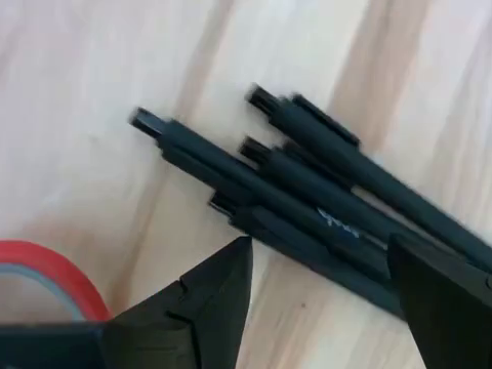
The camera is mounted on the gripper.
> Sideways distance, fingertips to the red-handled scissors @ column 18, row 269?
The side-to-side move that centers the gripper on the red-handled scissors @ column 18, row 269 is 3.4 in to the left.
